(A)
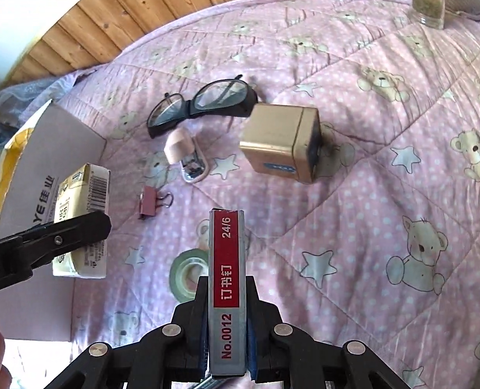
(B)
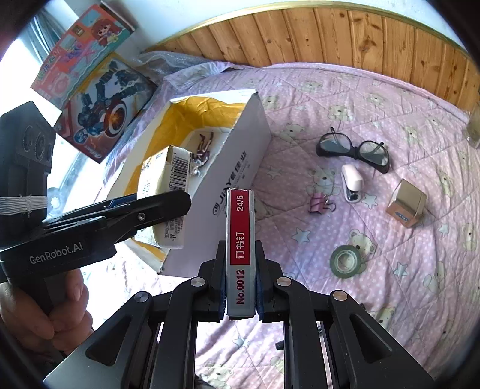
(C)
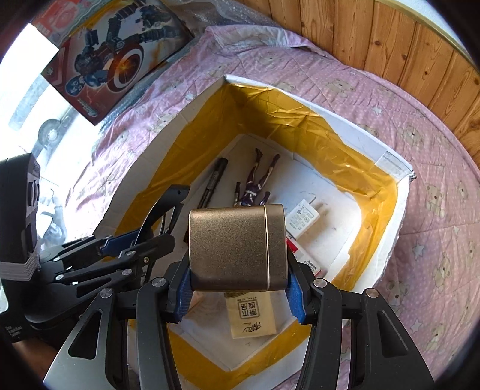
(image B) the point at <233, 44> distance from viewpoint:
484 mm.
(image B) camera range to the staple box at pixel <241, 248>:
92 mm.
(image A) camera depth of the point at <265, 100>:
250 mm.
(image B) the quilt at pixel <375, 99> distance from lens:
313 mm.
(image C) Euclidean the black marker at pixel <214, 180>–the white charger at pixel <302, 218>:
133 mm.
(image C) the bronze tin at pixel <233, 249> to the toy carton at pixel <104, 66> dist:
645 mm.
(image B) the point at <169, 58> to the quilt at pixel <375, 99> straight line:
762 mm.
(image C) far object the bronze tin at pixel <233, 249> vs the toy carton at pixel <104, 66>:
The toy carton.
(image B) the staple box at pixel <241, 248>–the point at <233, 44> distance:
689 mm.
